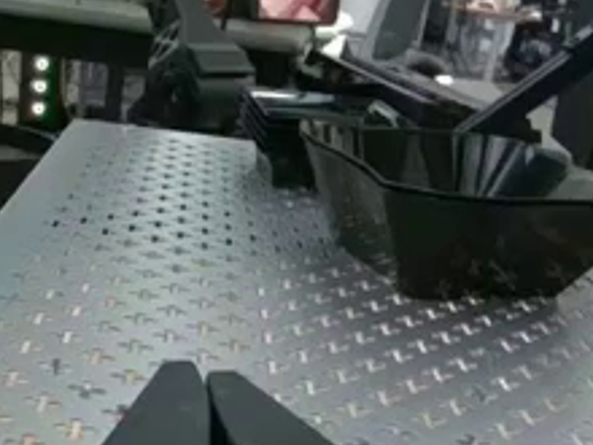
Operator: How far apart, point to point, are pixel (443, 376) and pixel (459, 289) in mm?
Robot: 61 mm
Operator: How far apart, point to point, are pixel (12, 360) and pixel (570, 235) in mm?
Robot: 173 mm
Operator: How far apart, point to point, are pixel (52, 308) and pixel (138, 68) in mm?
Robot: 886 mm
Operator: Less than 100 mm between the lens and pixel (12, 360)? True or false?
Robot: false
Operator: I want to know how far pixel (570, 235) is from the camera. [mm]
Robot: 278 mm
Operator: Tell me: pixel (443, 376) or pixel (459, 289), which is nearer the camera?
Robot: pixel (443, 376)
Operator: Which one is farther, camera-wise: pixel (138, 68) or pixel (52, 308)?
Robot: pixel (138, 68)
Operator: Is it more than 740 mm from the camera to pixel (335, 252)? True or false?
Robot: false
